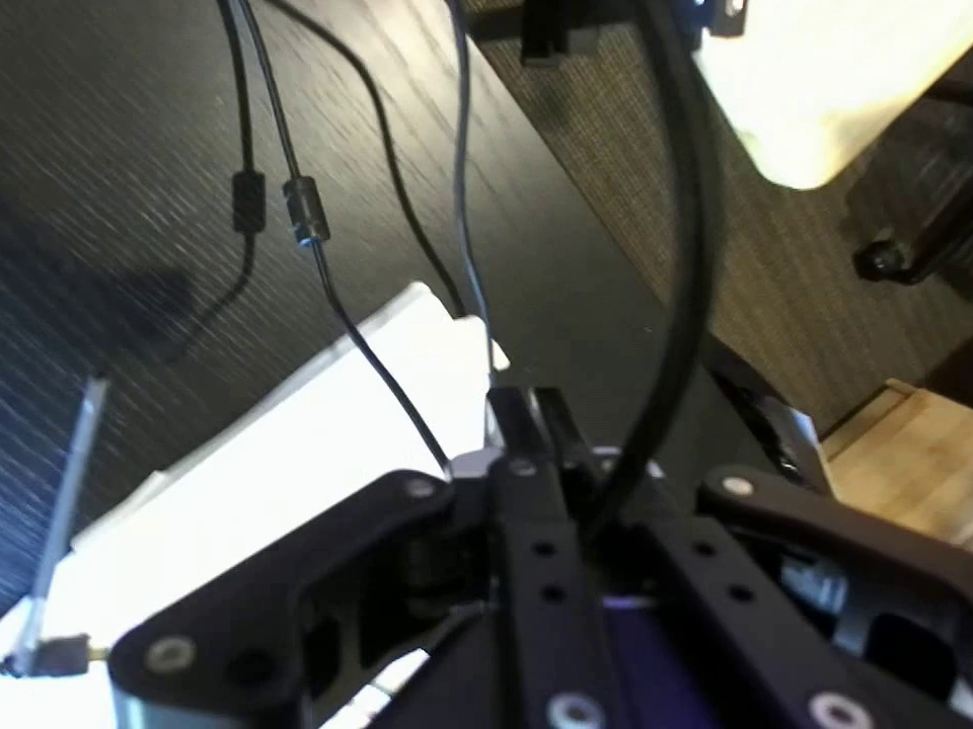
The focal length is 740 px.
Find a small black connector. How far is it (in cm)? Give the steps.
Position in the image: (299, 188)
Opposite edges: (297, 177), (314, 242)
Apparent span = sqrt((314 - 297)**2 + (242 - 177)**2) = 67 px
Actual span ~ 3.0 cm
Distance from the camera = focal length * actual span / apparent span = 740 * 3.0 / 67 = 33.1 cm
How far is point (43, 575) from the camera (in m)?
0.347
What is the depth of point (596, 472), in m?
0.134
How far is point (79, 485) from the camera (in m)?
0.346
